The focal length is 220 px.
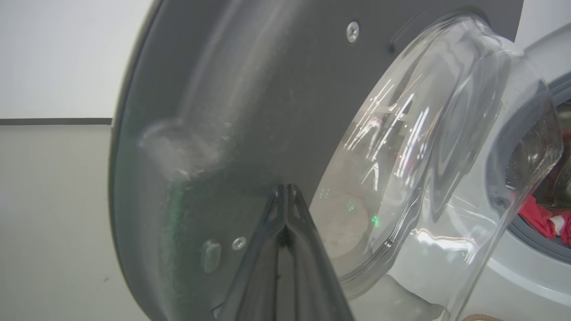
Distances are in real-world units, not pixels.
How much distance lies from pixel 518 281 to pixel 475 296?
0.092 meters

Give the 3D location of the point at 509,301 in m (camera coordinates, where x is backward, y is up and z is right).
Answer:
(-0.404, -0.294, 0.449)

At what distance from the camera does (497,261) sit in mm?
409

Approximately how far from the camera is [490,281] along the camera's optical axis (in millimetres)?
417

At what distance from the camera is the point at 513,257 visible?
391 millimetres

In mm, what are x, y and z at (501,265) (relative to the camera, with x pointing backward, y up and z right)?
(-406, -219, 427)

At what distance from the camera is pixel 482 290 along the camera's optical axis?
434 mm

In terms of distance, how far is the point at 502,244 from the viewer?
398 mm

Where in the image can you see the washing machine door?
[250,89]

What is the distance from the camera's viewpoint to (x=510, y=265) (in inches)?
15.62

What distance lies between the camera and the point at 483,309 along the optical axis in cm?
44.5

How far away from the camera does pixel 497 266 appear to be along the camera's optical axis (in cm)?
40.7
